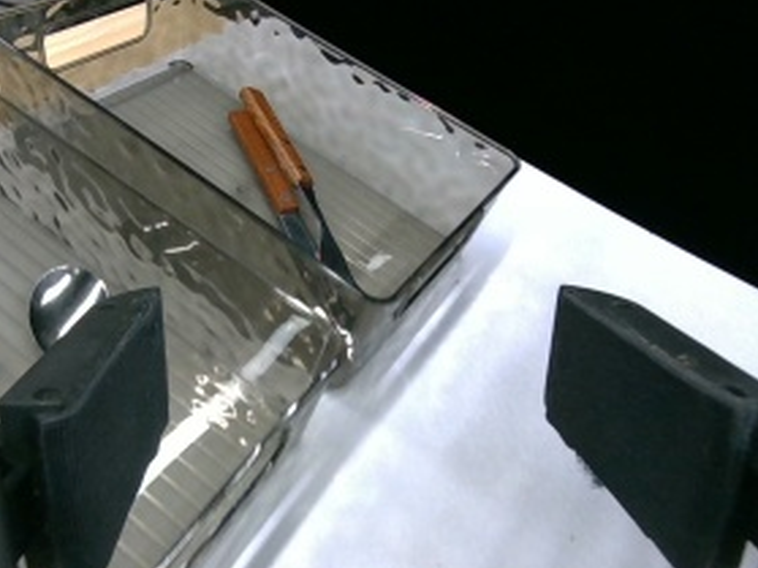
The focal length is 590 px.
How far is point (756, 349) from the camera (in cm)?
38.1
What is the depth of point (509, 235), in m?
0.406
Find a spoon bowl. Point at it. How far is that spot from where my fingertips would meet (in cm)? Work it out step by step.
Where the fingertips would meet: at (362, 322), depth ≈ 11.4 cm
Spoon bowl: at (66, 305), depth ≈ 27.3 cm
Ahead = object depth - fingertip depth = 27.3 - 11.4 = 15.9 cm
Right of the fingertips ≈ -12.3 cm
Down from the fingertips ≈ 0.3 cm
Straight-line distance = √(ahead² + right² + down²) = √(15.9² + (-12.3)² + 0.3²) = 20.1 cm
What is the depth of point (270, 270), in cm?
26.4
